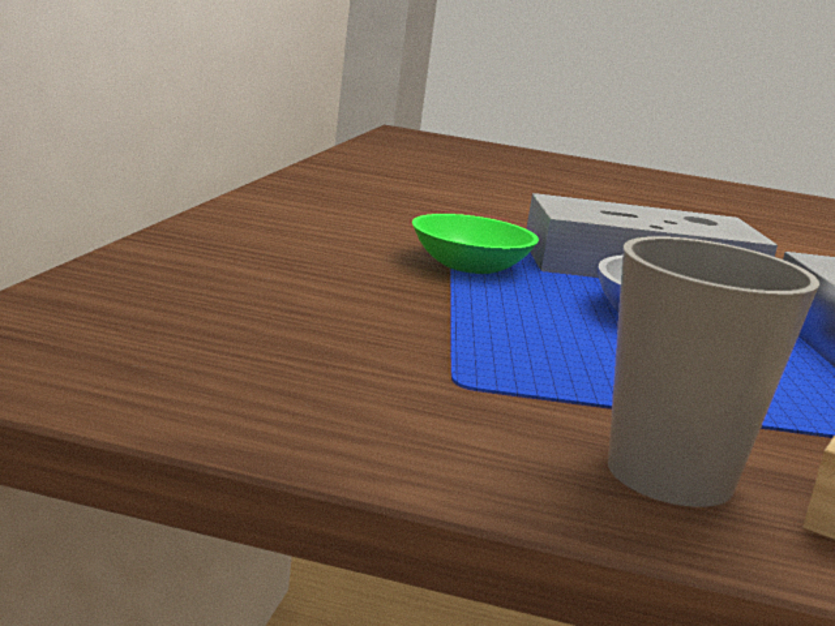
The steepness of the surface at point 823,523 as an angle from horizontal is 90 deg.
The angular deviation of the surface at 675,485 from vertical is 7 deg.
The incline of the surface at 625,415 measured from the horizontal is 83 deg.
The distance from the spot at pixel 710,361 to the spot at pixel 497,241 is 33.3cm.
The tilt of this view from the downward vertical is 72 deg.
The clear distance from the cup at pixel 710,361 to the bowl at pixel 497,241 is 20.9cm.
